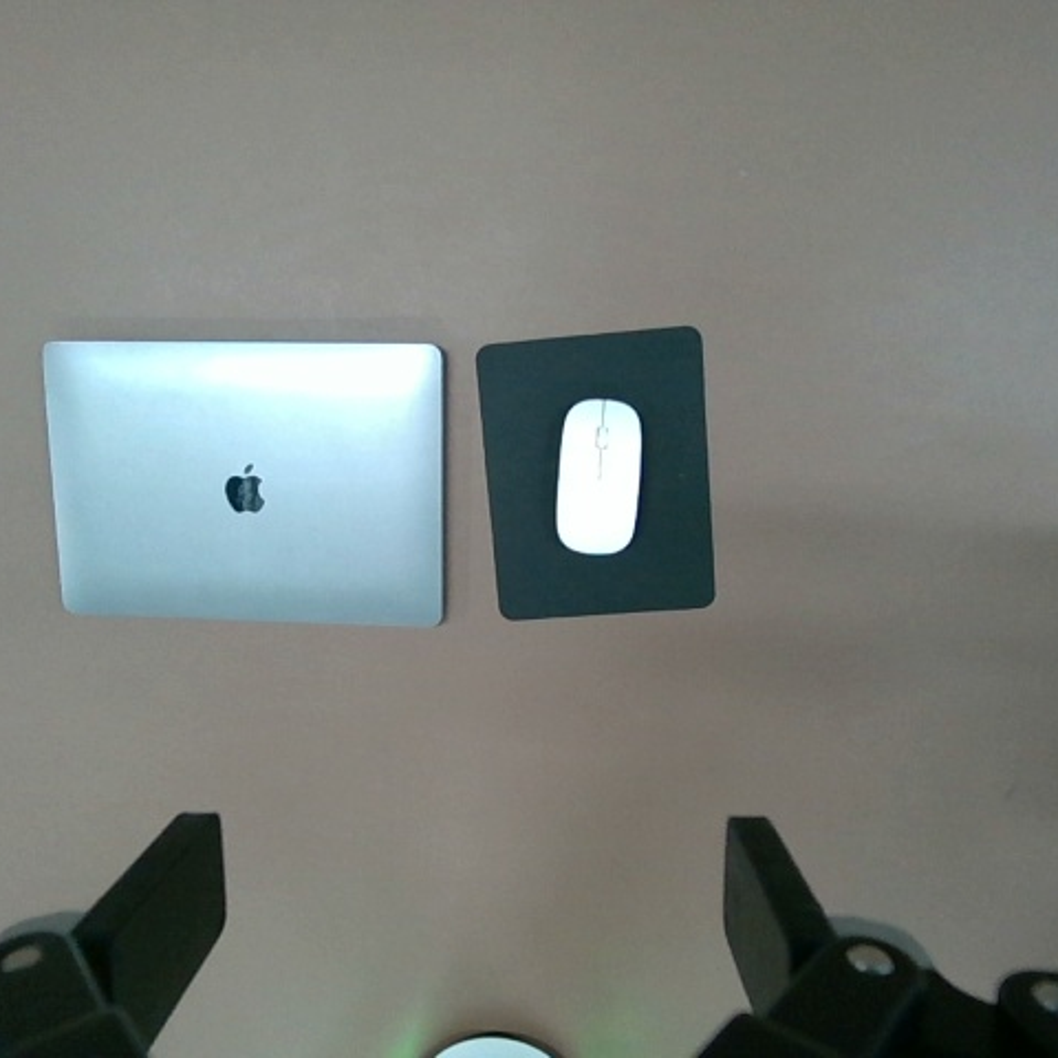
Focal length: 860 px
Measured horizontally, which side edge of the photo is a longer distance from the silver laptop: right or left?
(a) left
(b) right
Answer: b
Would taping a card over the left half of the image leave the silver laptop mostly uncovered?
(a) no
(b) yes
Answer: a
Someone mistakenly called the bigger of these two the smaller one. Which did they call smaller, the silver laptop or the mouse?
(a) the mouse
(b) the silver laptop
Answer: b
If the silver laptop were used as a stand-in for the size of the mouse, would that overestimate or underestimate the size of the mouse?
(a) underestimate
(b) overestimate
Answer: b
